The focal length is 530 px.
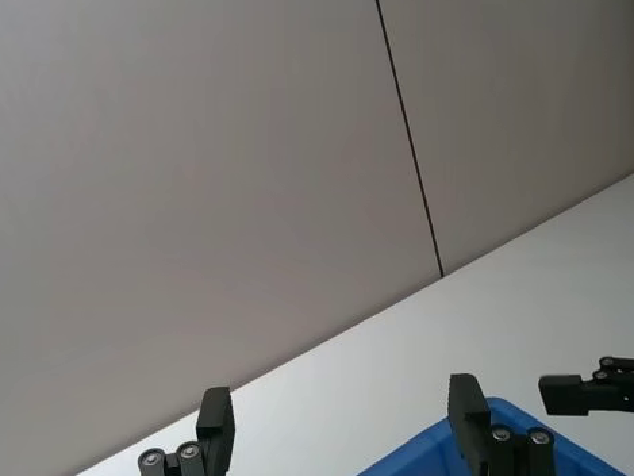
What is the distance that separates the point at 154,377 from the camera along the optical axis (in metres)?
0.515

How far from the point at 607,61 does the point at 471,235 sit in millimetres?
328

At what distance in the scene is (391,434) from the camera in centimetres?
43.7

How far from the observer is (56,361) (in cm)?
46.9

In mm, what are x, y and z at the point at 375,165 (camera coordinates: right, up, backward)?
(64, 81, -592)

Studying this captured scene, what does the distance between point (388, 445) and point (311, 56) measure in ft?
1.212

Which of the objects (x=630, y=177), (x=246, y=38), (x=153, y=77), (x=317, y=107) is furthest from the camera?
(x=630, y=177)

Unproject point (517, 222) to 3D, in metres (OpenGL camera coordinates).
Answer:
(0.266, 0.021, -0.710)

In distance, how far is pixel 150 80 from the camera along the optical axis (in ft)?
1.530

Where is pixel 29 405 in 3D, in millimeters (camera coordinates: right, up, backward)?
(-252, -146, -465)

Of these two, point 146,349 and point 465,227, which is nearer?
point 146,349

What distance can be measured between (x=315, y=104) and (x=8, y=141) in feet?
0.927

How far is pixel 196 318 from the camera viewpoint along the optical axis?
52.5cm

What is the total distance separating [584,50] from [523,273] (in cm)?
33.4

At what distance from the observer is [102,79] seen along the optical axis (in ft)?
1.470

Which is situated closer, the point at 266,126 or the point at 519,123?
the point at 266,126

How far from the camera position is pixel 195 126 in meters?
0.492

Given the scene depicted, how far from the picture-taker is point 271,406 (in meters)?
0.506

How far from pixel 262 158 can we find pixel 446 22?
10.76 inches

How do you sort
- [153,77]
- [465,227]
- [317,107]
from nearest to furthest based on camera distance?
[153,77], [317,107], [465,227]

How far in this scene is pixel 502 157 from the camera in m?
0.677

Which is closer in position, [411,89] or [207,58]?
[207,58]

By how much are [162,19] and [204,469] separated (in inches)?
16.31
